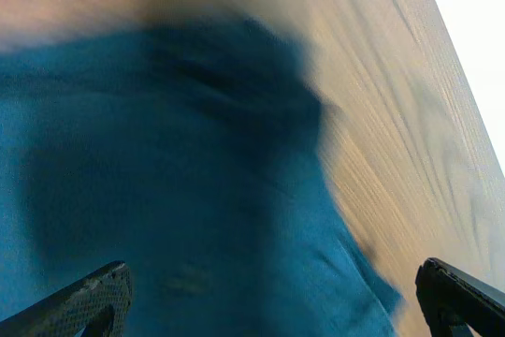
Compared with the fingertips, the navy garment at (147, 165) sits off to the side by 8 centimeters to the left.
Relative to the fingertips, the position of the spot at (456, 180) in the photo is higher.
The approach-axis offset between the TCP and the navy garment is 9 centimeters.
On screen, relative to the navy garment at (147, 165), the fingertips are lower.
